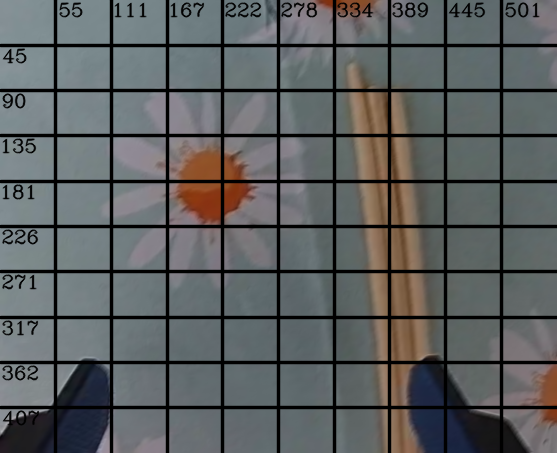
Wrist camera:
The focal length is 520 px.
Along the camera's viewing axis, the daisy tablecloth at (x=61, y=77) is 136 millimetres out.
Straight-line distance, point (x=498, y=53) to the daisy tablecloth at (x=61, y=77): 139 millimetres.
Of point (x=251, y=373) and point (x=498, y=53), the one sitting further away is point (x=498, y=53).
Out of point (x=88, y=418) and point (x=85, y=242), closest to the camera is point (x=88, y=418).
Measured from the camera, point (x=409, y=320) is 143 millimetres away.
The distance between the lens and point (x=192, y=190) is 139 millimetres.
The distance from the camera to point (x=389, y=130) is 149 millimetres.
